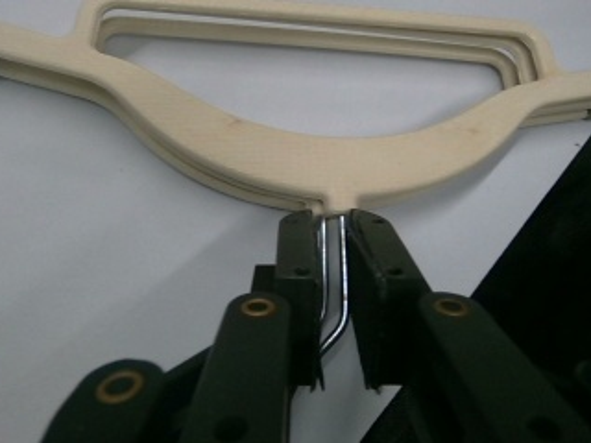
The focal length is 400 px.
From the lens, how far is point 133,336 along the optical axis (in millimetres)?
104

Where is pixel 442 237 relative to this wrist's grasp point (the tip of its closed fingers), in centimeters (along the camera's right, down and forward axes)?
(3.7, -0.3, 1.1)

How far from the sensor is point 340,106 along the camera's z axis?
140 mm

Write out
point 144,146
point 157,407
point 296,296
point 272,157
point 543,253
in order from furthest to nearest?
point 543,253
point 144,146
point 272,157
point 296,296
point 157,407

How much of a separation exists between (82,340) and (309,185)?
71 millimetres

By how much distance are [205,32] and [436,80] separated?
0.086 meters

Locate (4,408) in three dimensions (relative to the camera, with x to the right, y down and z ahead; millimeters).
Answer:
(-70, 45, 94)

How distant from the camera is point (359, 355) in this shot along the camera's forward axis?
86 millimetres

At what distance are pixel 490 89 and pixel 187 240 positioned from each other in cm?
12.3

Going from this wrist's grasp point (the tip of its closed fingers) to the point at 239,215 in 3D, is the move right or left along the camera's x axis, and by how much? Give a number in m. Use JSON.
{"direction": "left", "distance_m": 0.025}

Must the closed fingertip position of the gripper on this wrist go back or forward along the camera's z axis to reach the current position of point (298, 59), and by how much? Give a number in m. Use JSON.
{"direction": "forward", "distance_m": 0.032}

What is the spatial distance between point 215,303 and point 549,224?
0.738ft

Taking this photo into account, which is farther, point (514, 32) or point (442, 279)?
point (514, 32)

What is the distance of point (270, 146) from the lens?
0.102 m

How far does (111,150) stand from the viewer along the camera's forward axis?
12.3cm

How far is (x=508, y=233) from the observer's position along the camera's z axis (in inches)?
5.05

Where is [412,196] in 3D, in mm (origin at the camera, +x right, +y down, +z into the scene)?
(34, -7, 117)

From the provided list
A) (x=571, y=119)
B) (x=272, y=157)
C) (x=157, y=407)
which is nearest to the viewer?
(x=157, y=407)

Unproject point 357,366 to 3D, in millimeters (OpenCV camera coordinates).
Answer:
(15, 35, 98)

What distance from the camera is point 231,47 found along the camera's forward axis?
0.474ft

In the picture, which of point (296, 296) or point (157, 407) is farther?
point (296, 296)

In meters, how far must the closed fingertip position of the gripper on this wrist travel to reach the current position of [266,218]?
0.019

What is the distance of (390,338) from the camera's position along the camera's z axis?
7.5 centimetres

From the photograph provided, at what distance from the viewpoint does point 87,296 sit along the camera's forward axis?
0.106 metres

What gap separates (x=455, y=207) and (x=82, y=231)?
11.4cm

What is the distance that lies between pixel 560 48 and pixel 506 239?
93mm

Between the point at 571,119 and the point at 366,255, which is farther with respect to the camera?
the point at 571,119
